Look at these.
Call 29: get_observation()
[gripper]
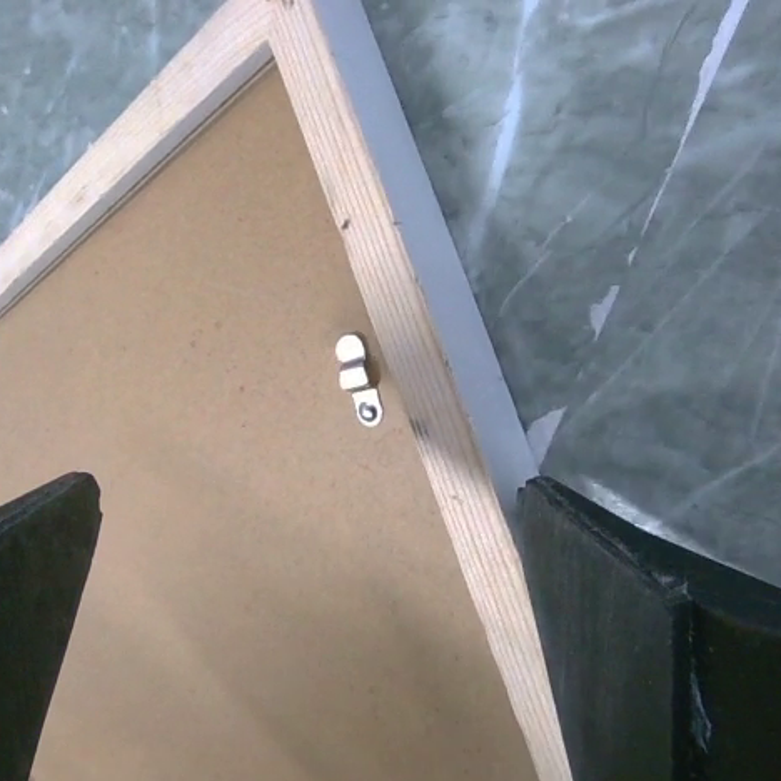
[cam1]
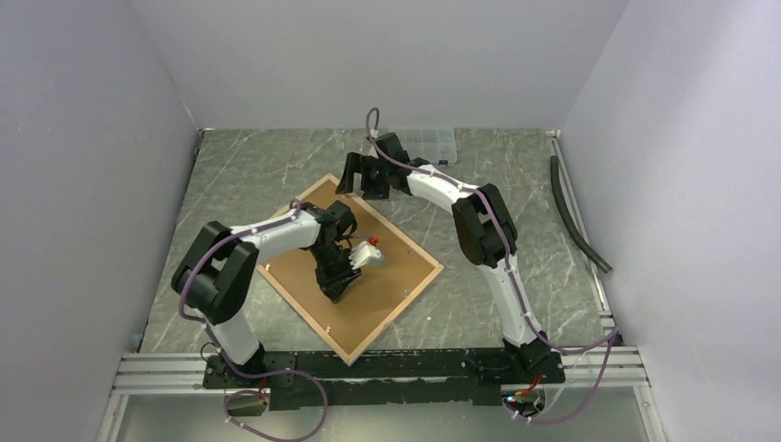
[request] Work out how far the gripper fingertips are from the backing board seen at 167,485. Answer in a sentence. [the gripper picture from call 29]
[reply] The distance from the fingertips to the backing board seen at 167,485 is 120 millimeters.
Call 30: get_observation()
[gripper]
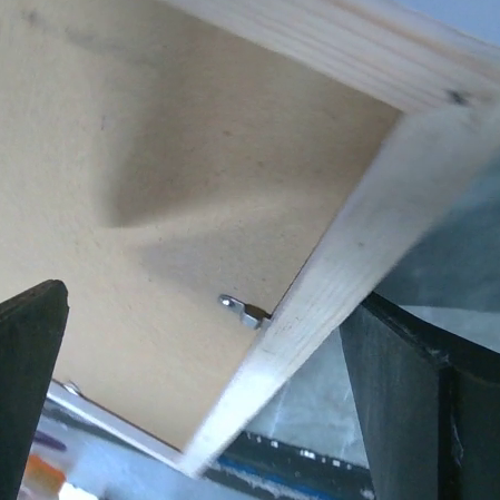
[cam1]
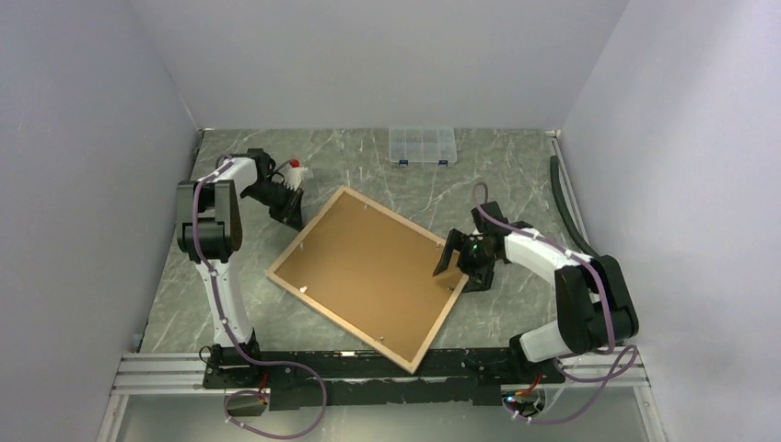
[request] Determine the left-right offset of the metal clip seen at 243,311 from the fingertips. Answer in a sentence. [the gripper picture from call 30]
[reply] The left-right offset of the metal clip seen at 243,311 with respect to the end effector is 13 millimeters to the right.
